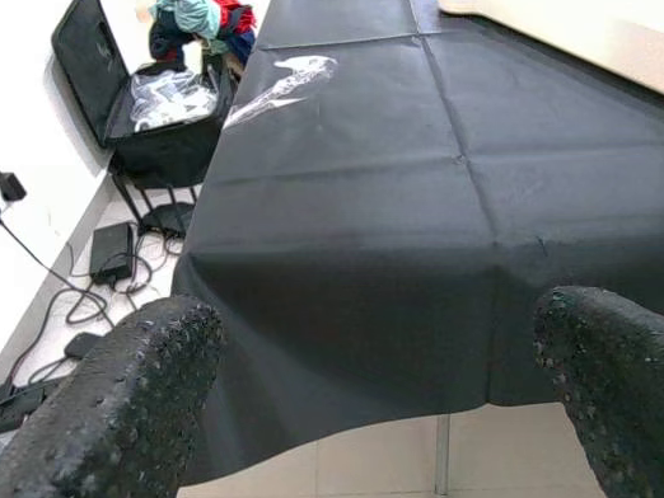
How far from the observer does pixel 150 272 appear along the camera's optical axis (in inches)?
50.84

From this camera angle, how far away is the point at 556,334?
0.09 m

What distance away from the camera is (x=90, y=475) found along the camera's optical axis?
0.192ft

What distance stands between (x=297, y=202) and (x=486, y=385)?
0.493 feet

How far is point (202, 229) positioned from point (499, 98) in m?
0.22

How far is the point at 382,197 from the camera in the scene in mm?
299

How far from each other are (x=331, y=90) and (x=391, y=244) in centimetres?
17.8

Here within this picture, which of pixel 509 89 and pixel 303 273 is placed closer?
pixel 303 273

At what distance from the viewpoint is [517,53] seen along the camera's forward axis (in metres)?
0.41

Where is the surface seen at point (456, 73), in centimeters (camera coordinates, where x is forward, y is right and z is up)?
(40.1, 9.5, 13.4)

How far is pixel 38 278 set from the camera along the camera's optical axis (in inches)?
49.50

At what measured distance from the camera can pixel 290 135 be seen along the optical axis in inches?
14.16

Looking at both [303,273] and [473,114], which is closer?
[303,273]

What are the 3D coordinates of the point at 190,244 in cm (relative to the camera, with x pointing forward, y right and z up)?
(28.9, -7.7, 0.2)

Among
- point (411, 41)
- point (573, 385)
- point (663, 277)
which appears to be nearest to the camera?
point (573, 385)

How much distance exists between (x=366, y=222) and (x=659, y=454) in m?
0.22

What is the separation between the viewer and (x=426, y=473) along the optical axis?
878 mm

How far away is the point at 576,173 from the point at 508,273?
0.08 metres

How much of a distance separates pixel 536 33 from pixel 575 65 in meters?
0.05

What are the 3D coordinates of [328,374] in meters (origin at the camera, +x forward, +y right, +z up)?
(0.294, -0.001, -0.071)

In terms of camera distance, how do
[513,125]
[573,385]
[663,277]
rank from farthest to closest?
[513,125], [663,277], [573,385]

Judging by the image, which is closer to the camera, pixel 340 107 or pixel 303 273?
pixel 303 273

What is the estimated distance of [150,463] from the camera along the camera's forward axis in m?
0.07
